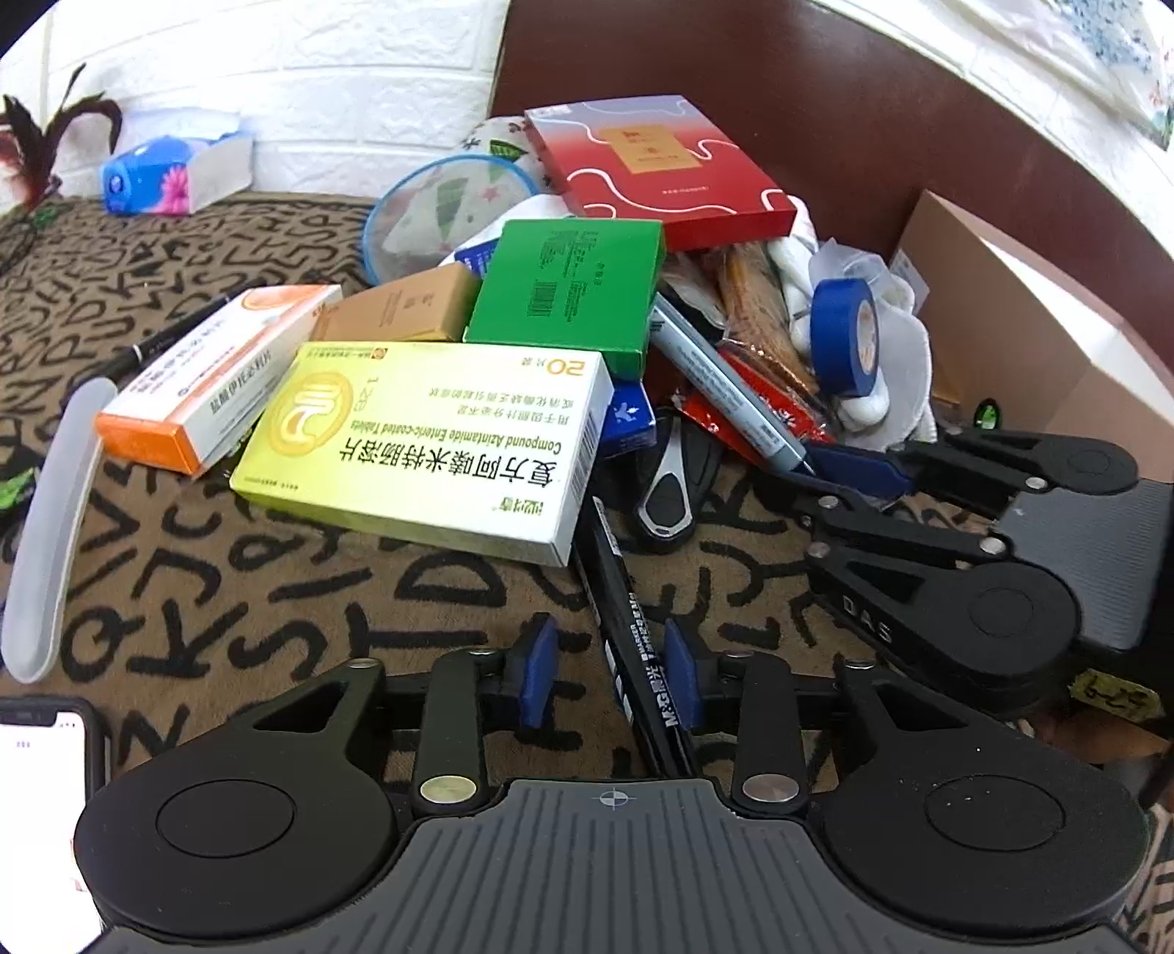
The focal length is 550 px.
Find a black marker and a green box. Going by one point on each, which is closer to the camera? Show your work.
Black marker: at (629, 632), depth ≈ 15.3 cm
Green box: at (569, 290), depth ≈ 17.5 cm
Comparison: 15.3 < 17.5
Closer: black marker
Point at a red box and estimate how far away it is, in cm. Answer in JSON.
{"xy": [654, 172], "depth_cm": 22.9}
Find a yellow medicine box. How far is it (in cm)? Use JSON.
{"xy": [434, 440], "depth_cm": 15.7}
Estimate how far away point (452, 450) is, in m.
0.155
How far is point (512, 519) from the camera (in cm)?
14.4
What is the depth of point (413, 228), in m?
0.252
